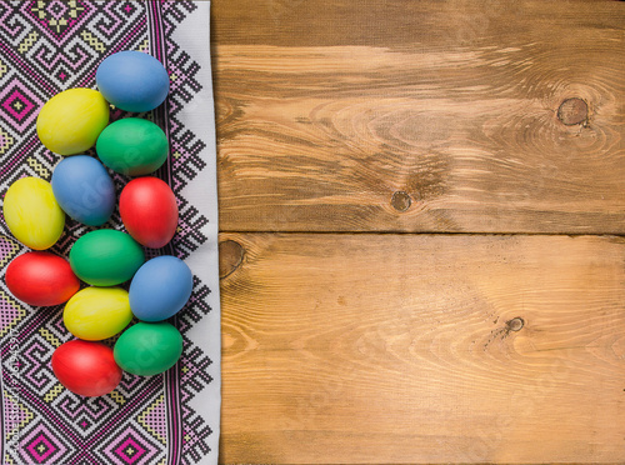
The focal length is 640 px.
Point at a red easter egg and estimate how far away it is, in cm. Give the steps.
Pixel: (41, 279)
Edge pixels: (6, 273), (79, 285)
Span in pixels = √((79 − 6)² + (285 − 273)²) = 74 px
Actual span ≈ 5.8 cm
Depth = focal length × actual span / span in pixels = 640 × 5.8 / 74 = 50.2 cm
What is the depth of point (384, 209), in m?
0.540
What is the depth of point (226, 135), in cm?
53.2
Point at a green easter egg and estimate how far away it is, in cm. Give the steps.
Pixel: (105, 258)
Edge pixels: (70, 259), (144, 255)
Span in pixels = √((144 − 70)² + (259 − 255)²) = 74 px
Actual span ≈ 5.7 cm
Depth = focal length × actual span / span in pixels = 640 × 5.7 / 74 = 49.3 cm
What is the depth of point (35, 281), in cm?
49.7
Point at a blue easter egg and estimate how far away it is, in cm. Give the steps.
Pixel: (133, 80)
Edge pixels: (96, 71), (168, 90)
Span in pixels = √((168 − 96)² + (90 − 71)²) = 74 px
Actual span ≈ 5.5 cm
Depth = focal length × actual span / span in pixels = 640 × 5.5 / 74 = 47.6 cm
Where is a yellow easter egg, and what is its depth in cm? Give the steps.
Pixel: (73, 120)
Edge pixels: (43, 143), (103, 98)
Span in pixels = √((103 − 43)² + (143 − 98)²) = 75 px
Actual span ≈ 5.7 cm
Depth = focal length × actual span / span in pixels = 640 × 5.7 / 75 = 48.6 cm
